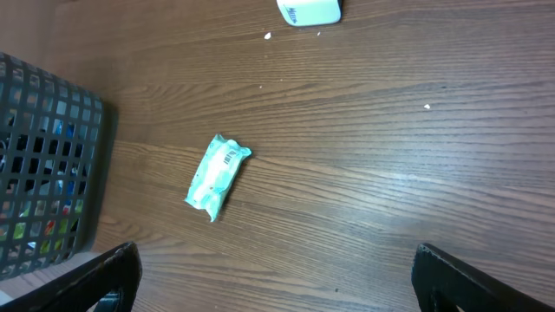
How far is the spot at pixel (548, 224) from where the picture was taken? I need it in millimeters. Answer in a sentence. The range from the camera to the spot at pixel (548, 224) is 287 mm.
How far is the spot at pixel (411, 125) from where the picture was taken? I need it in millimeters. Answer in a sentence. The range from the camera to the spot at pixel (411, 125) is 357 mm.
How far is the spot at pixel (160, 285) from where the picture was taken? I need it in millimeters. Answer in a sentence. The range from the camera to the spot at pixel (160, 285) is 502 mm.
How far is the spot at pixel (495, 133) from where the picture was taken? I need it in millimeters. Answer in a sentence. The range from the camera to the spot at pixel (495, 133) is 317 mm.
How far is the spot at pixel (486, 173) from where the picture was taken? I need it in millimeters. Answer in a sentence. The range from the camera to the spot at pixel (486, 173) is 316 mm.
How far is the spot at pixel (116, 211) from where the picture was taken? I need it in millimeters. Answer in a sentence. The range from the camera to the spot at pixel (116, 211) is 581 mm.
